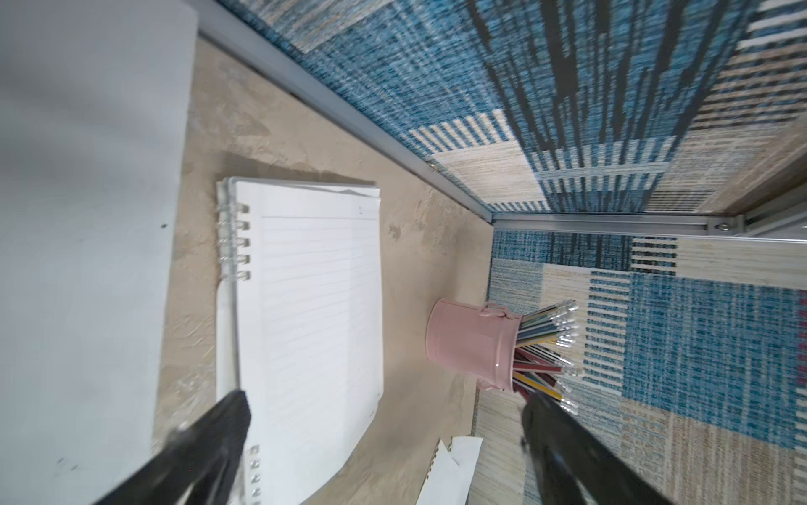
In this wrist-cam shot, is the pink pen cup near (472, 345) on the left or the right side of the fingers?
Right.
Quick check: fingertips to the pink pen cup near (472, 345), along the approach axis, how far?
20.3 centimeters.
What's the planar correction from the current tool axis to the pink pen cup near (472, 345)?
10.3 centimeters to the right, 17.9 centimeters down.
